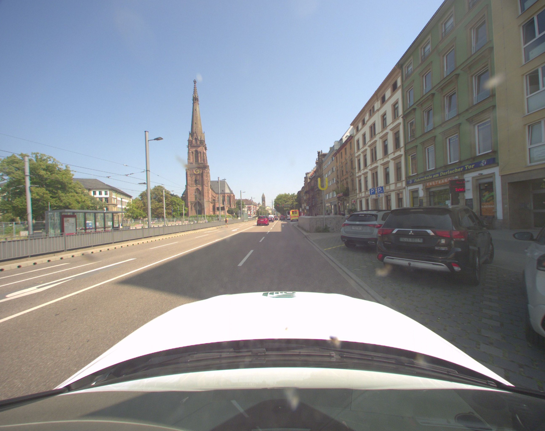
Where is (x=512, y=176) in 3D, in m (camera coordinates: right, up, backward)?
(13.69, 2.16, -11.81)

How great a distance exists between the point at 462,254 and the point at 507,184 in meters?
13.4

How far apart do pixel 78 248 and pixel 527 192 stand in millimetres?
26119

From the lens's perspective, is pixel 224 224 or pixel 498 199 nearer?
pixel 498 199

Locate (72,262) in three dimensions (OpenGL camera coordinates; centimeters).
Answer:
(-853, -198, -852)

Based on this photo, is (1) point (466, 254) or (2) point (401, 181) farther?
(2) point (401, 181)

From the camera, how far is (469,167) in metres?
14.4

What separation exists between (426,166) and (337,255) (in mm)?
17222

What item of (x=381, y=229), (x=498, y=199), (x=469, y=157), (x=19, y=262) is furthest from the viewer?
(x=469, y=157)

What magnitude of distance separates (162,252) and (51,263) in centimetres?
420

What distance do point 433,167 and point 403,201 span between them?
5013mm

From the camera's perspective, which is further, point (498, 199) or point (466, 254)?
point (498, 199)

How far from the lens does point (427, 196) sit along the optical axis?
18.8 meters

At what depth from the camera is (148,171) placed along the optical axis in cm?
1726

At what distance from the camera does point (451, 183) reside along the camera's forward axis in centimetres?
1464

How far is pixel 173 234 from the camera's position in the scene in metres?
20.3

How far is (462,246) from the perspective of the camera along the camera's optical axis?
383 centimetres

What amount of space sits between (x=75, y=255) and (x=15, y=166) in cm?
6845

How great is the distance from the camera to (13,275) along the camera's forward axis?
21.4ft

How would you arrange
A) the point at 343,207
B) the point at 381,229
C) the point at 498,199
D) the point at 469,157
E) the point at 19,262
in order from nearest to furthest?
the point at 381,229 < the point at 19,262 < the point at 498,199 < the point at 469,157 < the point at 343,207

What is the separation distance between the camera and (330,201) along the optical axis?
56.1 m

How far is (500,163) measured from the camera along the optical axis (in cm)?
1236

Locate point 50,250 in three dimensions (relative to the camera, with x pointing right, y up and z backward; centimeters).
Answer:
(-1070, -167, -966)
